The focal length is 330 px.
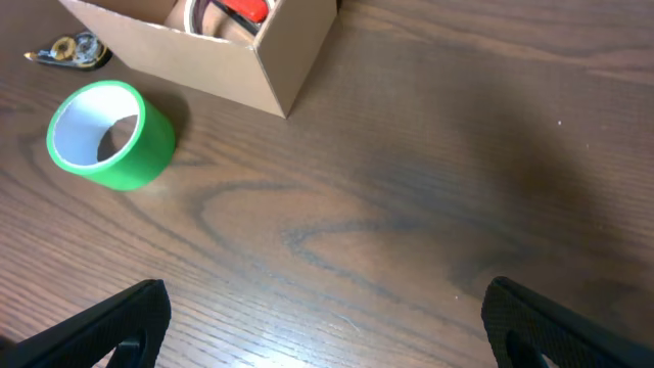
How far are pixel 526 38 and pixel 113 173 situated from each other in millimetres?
398

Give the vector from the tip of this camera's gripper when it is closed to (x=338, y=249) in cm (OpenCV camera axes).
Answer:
(1.2, 2.1, 18.0)

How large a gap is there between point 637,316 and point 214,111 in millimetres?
385

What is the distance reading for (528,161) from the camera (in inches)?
11.08

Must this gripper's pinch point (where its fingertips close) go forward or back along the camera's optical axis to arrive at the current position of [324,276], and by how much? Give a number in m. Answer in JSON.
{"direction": "forward", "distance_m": 0.175}

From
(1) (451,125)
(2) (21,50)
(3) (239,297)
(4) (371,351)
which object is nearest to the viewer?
(4) (371,351)

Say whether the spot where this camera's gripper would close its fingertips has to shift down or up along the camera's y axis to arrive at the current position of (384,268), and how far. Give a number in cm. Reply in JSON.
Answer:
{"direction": "down", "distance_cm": 3.4}

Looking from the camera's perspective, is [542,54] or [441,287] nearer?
[441,287]

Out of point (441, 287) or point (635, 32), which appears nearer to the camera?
point (441, 287)

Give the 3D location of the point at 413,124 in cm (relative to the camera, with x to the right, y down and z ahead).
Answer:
(8.2, -5.3, 30.3)

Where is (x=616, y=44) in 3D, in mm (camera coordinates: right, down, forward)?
(273, -129, 307)

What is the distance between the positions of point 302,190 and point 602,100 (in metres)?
0.277

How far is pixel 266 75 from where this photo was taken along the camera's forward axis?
252 millimetres

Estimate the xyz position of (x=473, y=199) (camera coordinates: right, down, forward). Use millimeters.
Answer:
(125, 15, 276)

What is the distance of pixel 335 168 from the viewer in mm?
297

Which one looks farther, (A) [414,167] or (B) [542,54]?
(B) [542,54]

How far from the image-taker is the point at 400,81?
0.318m

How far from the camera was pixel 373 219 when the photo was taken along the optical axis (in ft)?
0.918

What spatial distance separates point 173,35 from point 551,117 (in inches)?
12.67

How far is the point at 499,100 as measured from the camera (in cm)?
30.1

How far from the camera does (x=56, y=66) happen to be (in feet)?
1.211

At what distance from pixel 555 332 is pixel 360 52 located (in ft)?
1.022

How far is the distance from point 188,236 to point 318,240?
0.116 metres

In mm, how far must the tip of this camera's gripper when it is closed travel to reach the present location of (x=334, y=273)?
179

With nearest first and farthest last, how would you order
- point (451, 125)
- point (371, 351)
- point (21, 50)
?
point (371, 351) → point (451, 125) → point (21, 50)

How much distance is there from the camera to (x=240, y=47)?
227 millimetres

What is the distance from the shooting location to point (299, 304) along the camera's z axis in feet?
0.869
